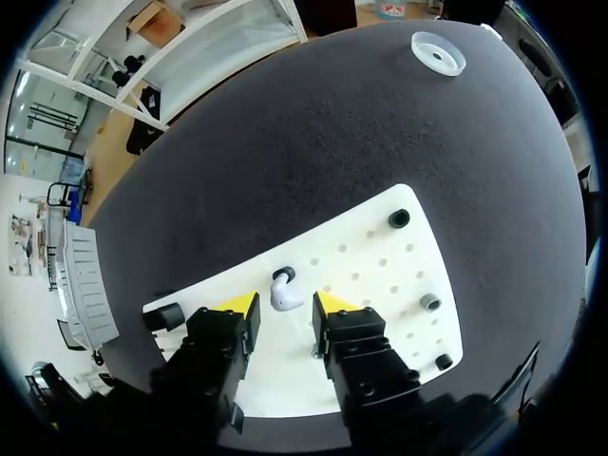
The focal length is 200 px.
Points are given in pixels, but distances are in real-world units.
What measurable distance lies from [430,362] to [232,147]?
24.6 cm

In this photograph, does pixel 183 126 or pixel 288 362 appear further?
pixel 183 126

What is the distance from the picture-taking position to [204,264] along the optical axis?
0.162 metres

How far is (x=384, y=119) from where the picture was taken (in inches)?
5.06

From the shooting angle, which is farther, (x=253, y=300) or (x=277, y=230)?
(x=277, y=230)

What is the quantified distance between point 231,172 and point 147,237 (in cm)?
13.4

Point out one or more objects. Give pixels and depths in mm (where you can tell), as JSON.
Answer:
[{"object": "white earbud", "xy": [282, 294], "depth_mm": 103}, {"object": "small round white dish", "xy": [439, 52]}]

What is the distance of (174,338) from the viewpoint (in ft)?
0.537

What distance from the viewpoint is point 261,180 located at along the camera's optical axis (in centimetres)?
15.2

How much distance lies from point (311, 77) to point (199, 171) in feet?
0.446

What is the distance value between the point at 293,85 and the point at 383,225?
141 millimetres

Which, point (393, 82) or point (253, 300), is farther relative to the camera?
point (393, 82)

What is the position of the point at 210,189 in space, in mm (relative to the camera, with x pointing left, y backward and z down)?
(72, -166, -28)

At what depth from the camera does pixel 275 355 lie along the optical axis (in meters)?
0.133

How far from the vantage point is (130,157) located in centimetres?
141.0

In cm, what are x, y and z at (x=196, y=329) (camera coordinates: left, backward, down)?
(4.4, -7.5, 4.9)

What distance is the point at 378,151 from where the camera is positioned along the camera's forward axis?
12.9 centimetres

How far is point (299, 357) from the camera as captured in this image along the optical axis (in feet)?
0.419
